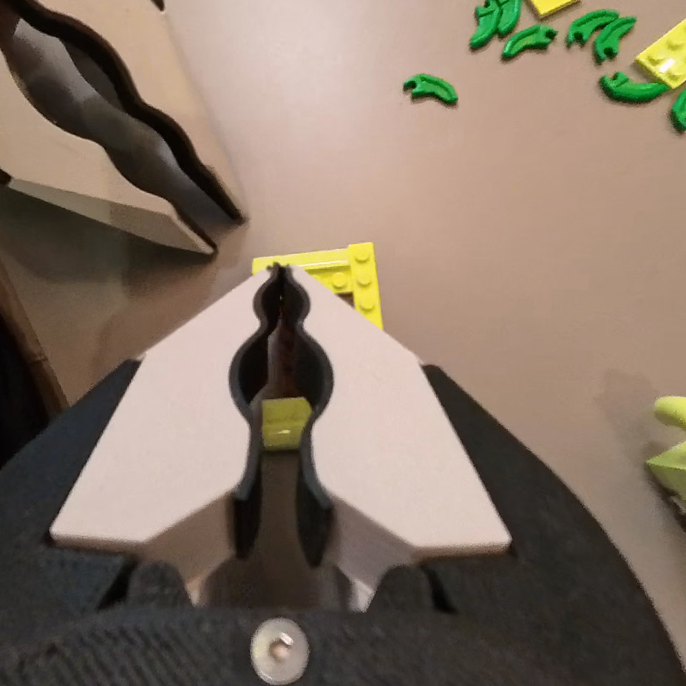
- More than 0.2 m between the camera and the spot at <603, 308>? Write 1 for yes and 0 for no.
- 0
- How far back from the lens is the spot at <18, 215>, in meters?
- ~0.170 m
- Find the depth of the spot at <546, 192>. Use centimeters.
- ~16.9 cm
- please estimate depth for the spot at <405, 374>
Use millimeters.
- ~95 mm
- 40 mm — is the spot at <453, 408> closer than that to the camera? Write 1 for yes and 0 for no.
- 0
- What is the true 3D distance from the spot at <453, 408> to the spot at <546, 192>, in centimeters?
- ~11.2 cm
